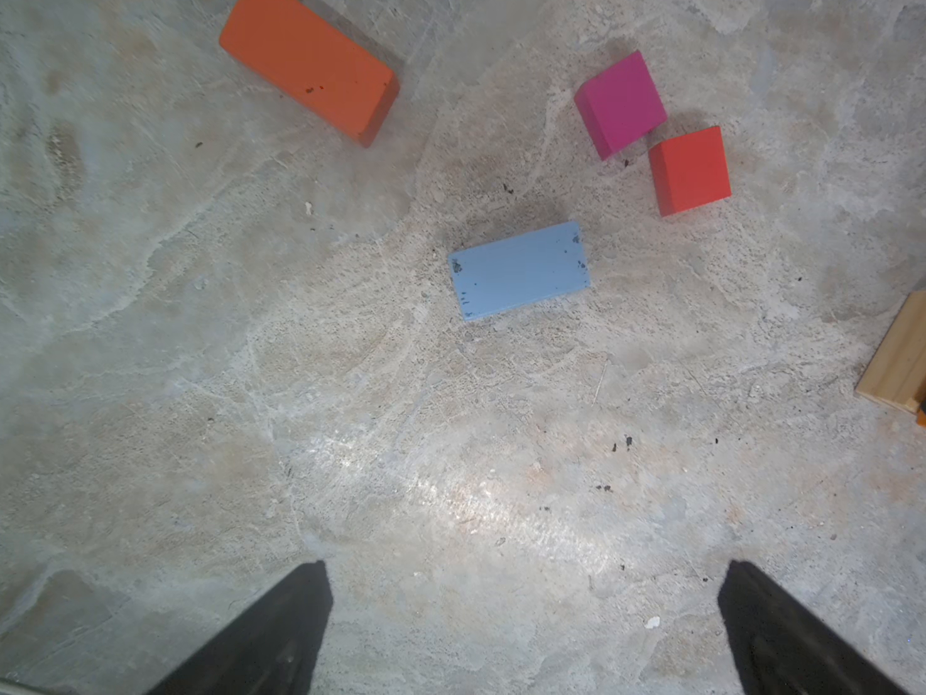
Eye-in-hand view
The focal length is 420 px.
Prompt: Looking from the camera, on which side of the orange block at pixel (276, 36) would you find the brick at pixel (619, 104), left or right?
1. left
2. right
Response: 2.

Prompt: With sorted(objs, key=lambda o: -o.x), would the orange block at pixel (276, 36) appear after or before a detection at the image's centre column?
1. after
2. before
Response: 1.

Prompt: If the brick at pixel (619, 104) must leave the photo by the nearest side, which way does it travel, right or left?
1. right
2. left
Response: 1.

